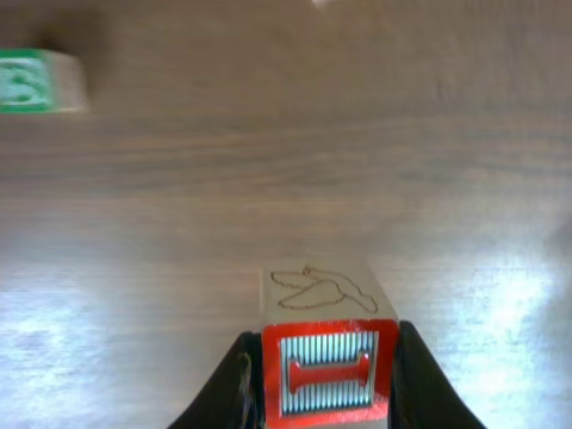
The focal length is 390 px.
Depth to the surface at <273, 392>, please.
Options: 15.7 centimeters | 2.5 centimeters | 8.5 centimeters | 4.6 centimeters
8.5 centimeters
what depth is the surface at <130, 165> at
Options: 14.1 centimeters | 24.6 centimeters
24.6 centimeters
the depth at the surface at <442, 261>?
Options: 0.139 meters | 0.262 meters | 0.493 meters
0.262 meters
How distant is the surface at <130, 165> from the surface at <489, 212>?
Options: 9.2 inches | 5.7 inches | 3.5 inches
9.2 inches
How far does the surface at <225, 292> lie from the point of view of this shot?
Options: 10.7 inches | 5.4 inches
10.7 inches
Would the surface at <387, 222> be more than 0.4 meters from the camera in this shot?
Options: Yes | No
No
